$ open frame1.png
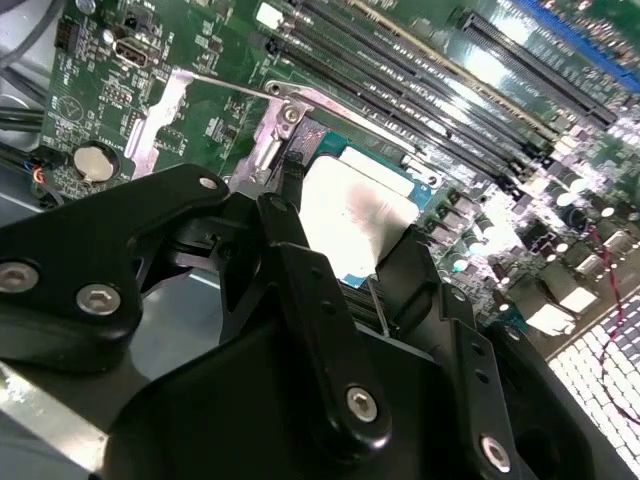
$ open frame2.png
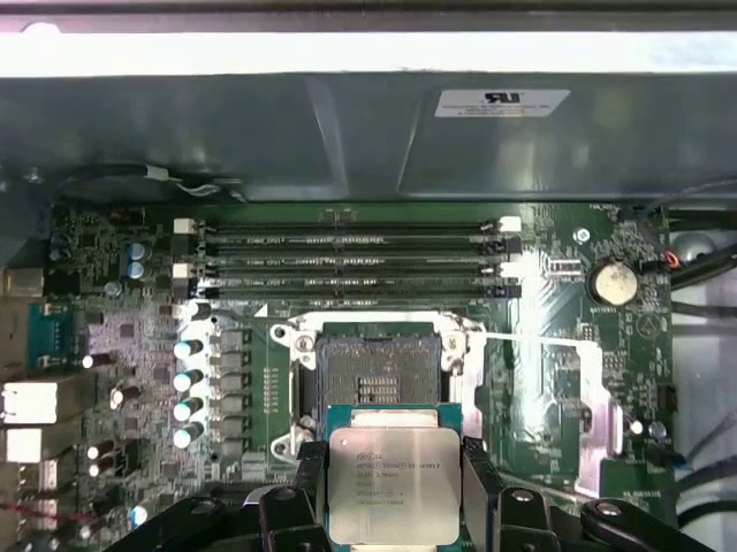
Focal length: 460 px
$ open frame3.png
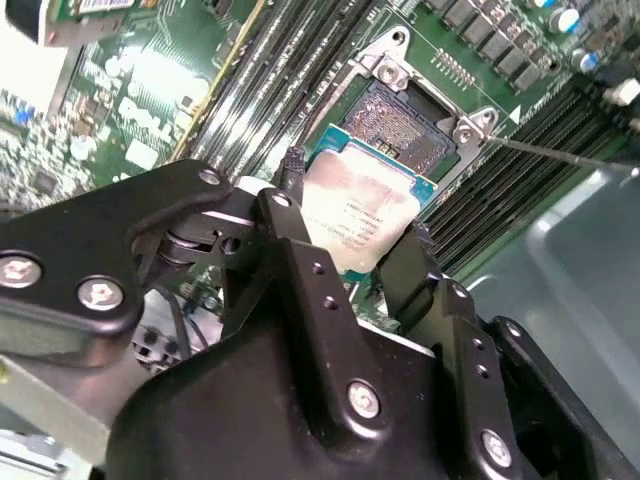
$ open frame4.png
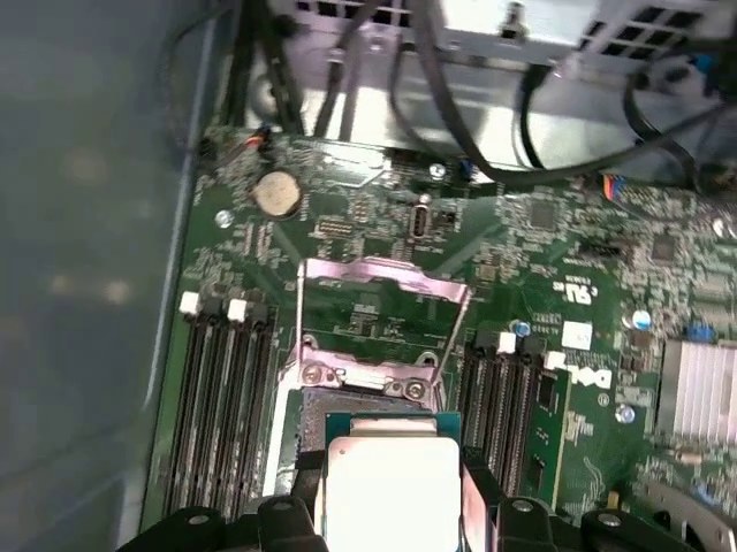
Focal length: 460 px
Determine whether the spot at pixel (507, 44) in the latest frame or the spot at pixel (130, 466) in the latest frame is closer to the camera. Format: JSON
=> {"answer": "spot at pixel (507, 44) in the latest frame"}
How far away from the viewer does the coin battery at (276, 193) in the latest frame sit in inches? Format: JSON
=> {"answer_in": 8.1}
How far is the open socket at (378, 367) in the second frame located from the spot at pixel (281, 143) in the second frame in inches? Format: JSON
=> {"answer_in": 4.6}
